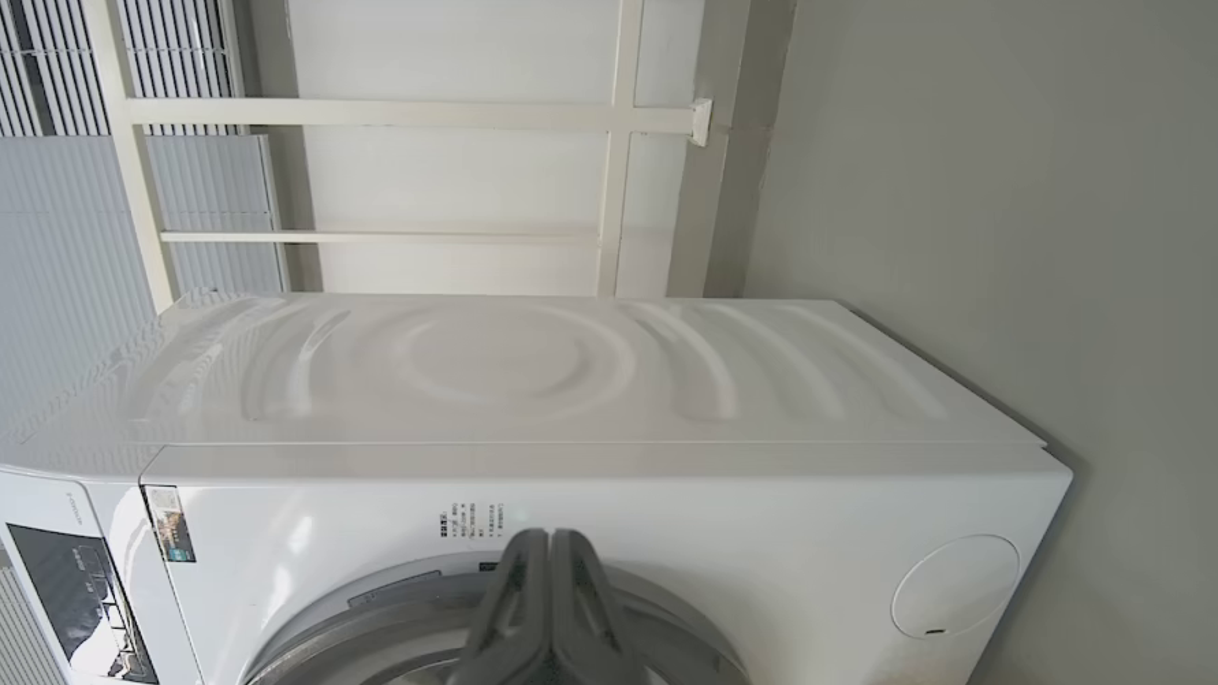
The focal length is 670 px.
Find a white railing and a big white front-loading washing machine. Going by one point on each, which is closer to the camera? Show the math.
White railing: pixel (131, 114), depth ≈ 92.6 cm
Big white front-loading washing machine: pixel (260, 499), depth ≈ 43.8 cm
Depths: 43.8 < 92.6
Answer: big white front-loading washing machine
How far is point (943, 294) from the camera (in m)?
0.64
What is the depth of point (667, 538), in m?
0.47
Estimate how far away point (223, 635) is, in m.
0.50
